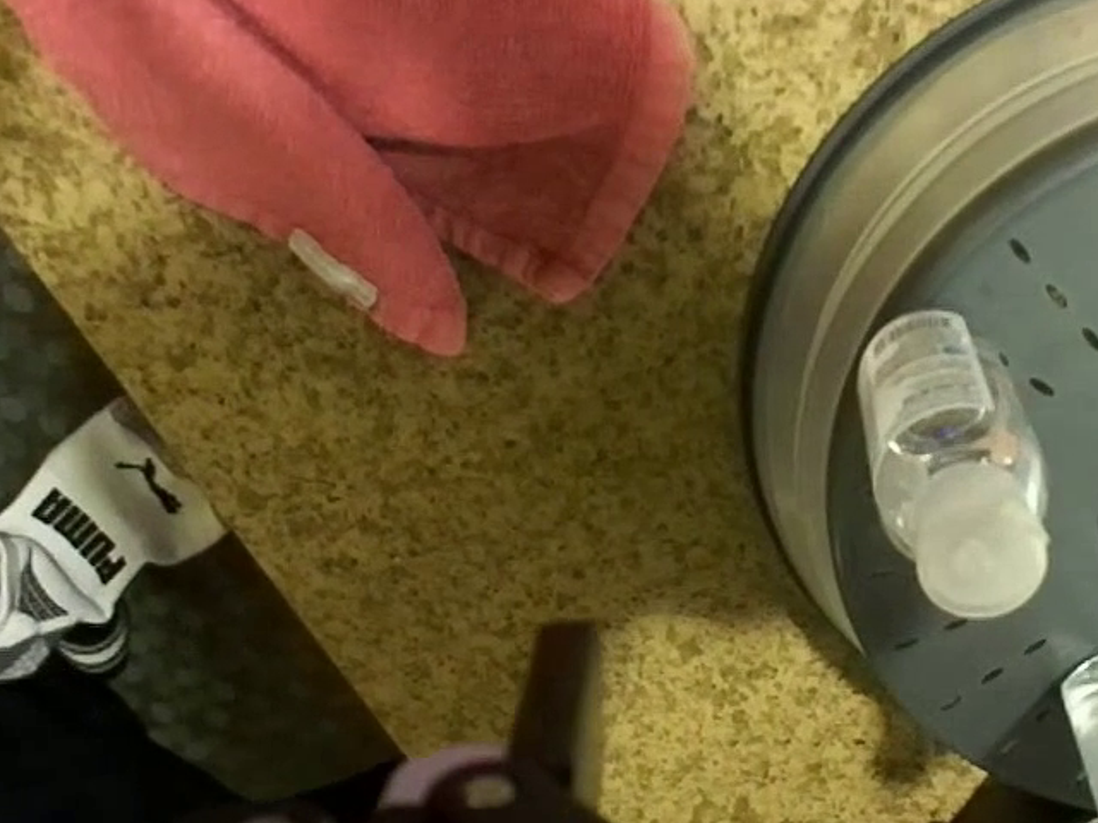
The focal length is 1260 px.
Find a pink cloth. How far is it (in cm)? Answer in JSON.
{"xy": [398, 91], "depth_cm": 33.1}
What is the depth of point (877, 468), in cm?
26.0
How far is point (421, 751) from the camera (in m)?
0.482
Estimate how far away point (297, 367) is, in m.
0.411
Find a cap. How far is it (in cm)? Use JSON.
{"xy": [977, 525], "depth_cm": 23.1}
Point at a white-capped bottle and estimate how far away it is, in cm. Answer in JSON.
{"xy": [954, 451], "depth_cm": 24.6}
